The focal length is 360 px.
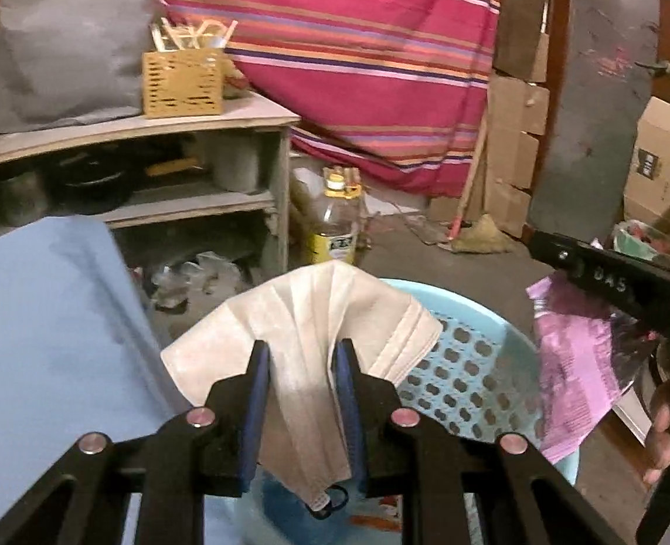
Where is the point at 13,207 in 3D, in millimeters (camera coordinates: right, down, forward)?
(-724, -140, 566)

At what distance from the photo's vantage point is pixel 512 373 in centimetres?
28.0

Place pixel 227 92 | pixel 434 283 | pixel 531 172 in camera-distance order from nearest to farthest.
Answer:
pixel 227 92
pixel 434 283
pixel 531 172

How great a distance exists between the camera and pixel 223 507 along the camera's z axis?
15.8 centimetres

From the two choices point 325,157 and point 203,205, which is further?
point 325,157

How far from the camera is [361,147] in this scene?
1205mm

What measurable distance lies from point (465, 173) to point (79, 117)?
1.456 meters

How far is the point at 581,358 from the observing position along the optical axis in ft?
0.443

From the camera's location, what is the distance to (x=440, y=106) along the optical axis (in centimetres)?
123.6

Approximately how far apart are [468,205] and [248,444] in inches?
61.86

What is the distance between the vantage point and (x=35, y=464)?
0.142 m

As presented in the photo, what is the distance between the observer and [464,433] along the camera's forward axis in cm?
32.5

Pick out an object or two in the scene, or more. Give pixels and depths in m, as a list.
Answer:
- whitish face mask [299,332]: 0.127 m

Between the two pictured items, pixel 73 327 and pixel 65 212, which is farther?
pixel 65 212

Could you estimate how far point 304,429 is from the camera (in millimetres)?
116

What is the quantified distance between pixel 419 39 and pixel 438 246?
0.814 meters

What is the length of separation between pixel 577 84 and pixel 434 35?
666mm

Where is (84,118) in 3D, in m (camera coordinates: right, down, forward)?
(-0.500, -0.310, 0.551)
